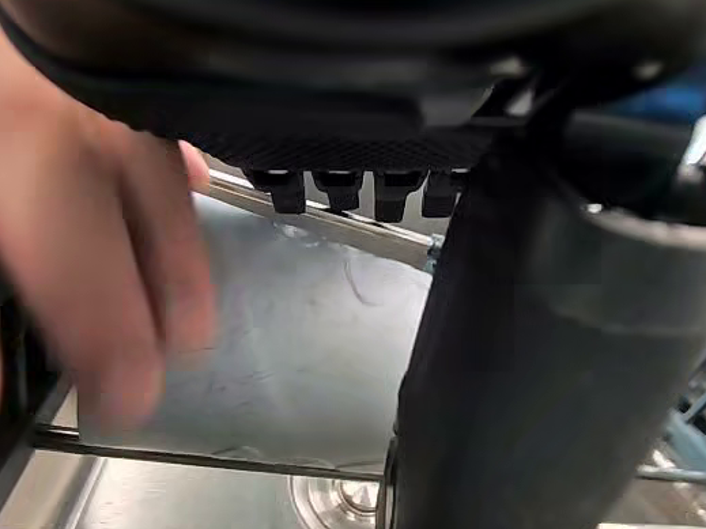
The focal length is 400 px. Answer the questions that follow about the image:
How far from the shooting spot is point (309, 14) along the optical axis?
0.04 m

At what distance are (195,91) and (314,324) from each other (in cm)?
7.0

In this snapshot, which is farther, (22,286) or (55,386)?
(55,386)

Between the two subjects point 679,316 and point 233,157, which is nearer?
point 679,316

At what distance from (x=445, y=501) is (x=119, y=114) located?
3.00 inches

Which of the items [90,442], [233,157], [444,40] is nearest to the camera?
[444,40]

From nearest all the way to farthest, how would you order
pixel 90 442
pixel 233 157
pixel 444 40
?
pixel 444 40 < pixel 233 157 < pixel 90 442

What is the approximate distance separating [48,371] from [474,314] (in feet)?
0.35

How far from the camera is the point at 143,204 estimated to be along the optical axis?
86 millimetres

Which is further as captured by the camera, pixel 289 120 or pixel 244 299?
pixel 244 299

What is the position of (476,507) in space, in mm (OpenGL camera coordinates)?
(20, -38, -62)

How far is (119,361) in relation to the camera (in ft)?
0.27

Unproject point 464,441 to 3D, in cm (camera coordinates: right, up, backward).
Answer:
(1.7, -2.7, -5.9)

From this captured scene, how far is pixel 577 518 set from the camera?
0.06 meters

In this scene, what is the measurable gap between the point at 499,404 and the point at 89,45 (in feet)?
0.22

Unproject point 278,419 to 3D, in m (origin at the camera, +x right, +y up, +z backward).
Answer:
(-0.020, -0.041, -0.105)

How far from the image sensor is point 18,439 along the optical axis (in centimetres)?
9.2

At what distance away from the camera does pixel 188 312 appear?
91mm

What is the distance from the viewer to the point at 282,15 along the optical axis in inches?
1.73

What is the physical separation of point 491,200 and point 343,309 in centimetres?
6.9

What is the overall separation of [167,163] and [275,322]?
0.151 ft

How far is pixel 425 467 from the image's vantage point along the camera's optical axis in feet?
0.22

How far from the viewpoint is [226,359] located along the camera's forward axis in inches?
4.08
